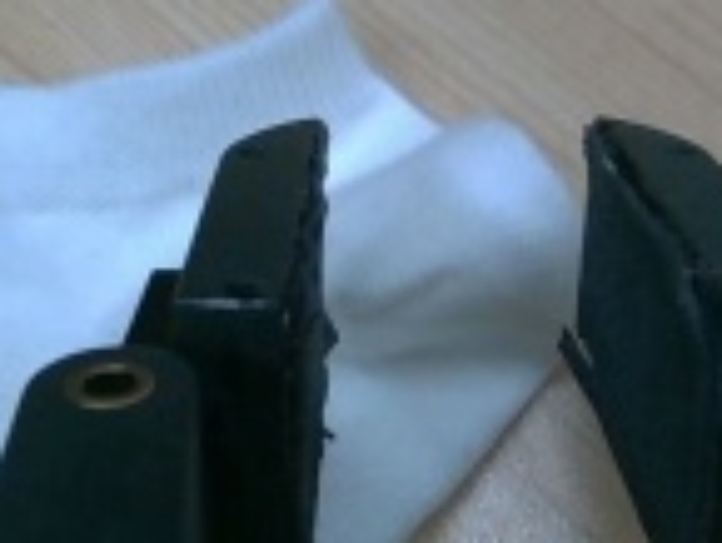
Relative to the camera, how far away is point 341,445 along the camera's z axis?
10.1 centimetres

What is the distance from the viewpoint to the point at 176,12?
0.15 metres

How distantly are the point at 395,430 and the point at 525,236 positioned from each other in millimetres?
22

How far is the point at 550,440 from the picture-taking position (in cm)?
11.2

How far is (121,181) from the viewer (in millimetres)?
122

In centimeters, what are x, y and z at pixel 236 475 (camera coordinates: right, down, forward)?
(-0.8, 1.3, 7.4)

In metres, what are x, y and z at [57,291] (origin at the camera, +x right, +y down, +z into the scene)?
(-0.031, 0.002, 0.111)

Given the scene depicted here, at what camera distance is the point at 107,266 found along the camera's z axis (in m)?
0.11

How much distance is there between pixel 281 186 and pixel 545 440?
41mm

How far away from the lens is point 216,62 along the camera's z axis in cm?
14.3

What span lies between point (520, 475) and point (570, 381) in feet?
0.06

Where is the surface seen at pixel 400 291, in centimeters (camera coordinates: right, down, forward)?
(0.4, 0.2, 10.2)

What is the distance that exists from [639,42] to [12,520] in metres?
0.11

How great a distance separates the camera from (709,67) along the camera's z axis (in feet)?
0.45

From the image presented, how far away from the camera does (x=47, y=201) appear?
0.392 feet

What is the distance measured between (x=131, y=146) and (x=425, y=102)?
0.04m

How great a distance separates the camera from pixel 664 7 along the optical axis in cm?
14.2
